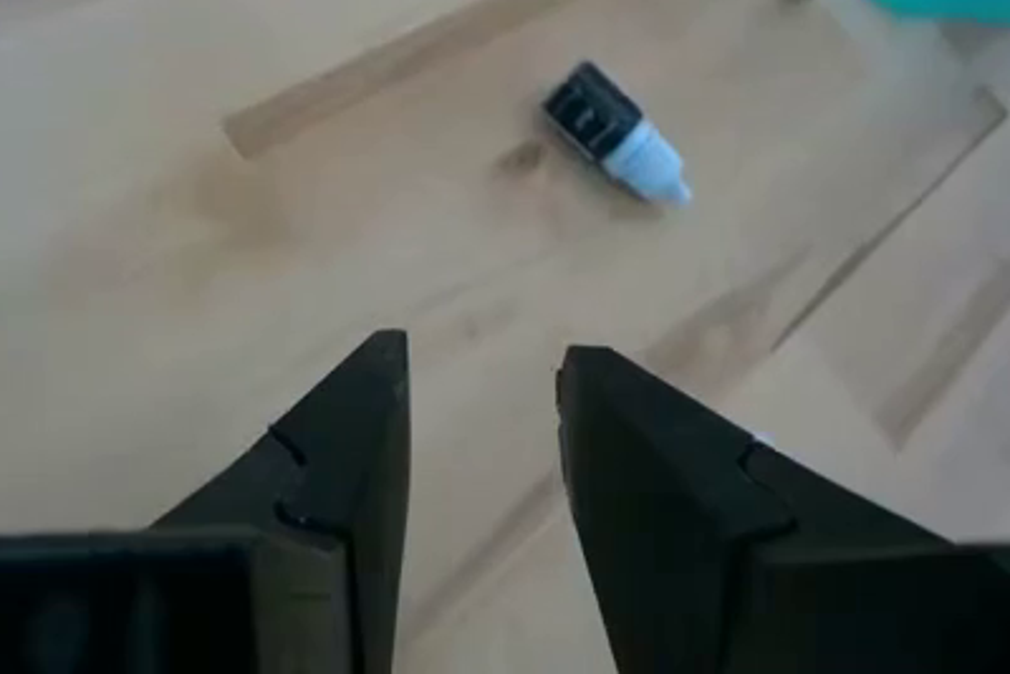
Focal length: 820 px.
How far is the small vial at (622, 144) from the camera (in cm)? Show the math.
True span: about 4.9 cm
Edges: (562, 84), (682, 204)
Apparent span = sqrt((682 - 562)^2 + (204 - 84)^2) = 170 px
Depth = focal length * true span / apparent span = 820 * 4.9 / 170 = 23.6 cm
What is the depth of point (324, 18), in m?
0.226
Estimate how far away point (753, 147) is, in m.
0.260
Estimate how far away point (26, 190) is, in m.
0.181
